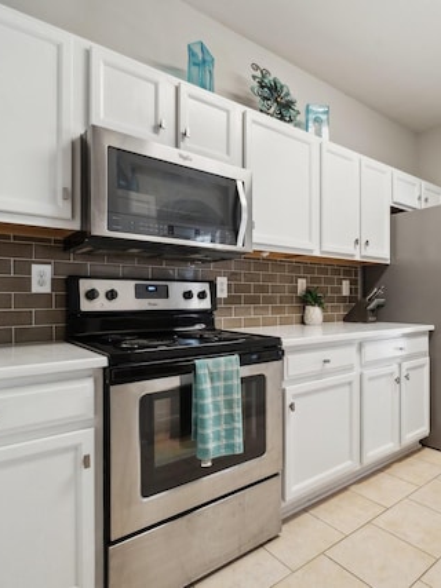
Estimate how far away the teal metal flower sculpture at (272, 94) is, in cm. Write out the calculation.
Endpoints: (251, 75), (300, 114)
Physical size ~ 37.8 cm
Apparent size = sqrt((300 - 251)**2 + (114 - 75)**2) = 63 px
Focal length ~ 380 px
Distance from the camera = focal length * physical size / apparent size = 380 * 37.8 / 63 = 228.0 cm
